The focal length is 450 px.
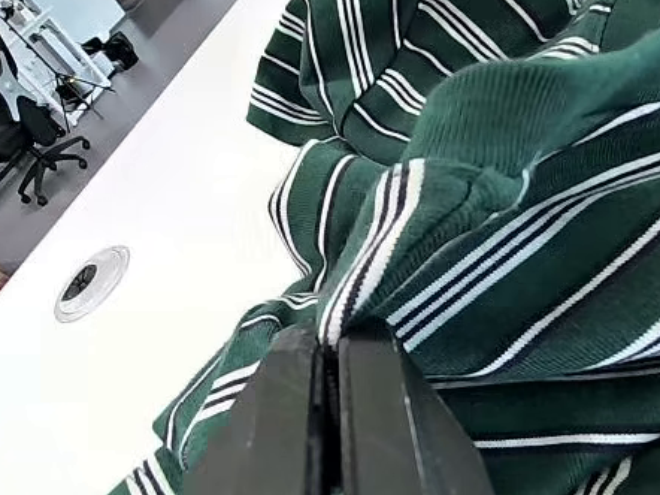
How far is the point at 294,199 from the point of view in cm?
11.7

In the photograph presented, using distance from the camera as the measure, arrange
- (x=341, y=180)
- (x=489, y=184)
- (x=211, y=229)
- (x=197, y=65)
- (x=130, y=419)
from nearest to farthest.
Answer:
(x=489, y=184)
(x=341, y=180)
(x=130, y=419)
(x=211, y=229)
(x=197, y=65)

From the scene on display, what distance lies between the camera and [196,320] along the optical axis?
23.3cm

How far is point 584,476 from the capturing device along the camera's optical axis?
8.2cm

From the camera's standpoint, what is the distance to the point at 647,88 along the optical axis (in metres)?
0.110

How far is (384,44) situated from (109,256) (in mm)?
243

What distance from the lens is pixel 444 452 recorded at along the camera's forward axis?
54mm

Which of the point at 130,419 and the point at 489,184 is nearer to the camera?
the point at 489,184

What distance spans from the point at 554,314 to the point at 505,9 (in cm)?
15.3

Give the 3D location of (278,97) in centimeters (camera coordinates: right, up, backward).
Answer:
(-2.5, 6.9, -22.3)

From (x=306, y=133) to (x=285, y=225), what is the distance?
0.378ft

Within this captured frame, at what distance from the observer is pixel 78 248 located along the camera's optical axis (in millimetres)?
363

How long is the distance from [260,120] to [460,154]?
0.161 meters

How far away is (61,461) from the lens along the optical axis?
20.8cm

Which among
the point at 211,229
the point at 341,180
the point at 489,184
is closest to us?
the point at 489,184

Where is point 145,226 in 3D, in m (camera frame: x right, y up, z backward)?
(-0.140, 0.016, -0.337)

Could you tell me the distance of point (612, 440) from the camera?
0.274ft

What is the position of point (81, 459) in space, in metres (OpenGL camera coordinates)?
(-0.123, -0.104, -0.203)

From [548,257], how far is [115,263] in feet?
0.974

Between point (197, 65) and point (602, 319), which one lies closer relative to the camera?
point (602, 319)

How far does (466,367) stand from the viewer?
0.289ft

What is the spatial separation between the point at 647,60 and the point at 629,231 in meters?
0.037

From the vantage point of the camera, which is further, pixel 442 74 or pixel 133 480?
pixel 442 74
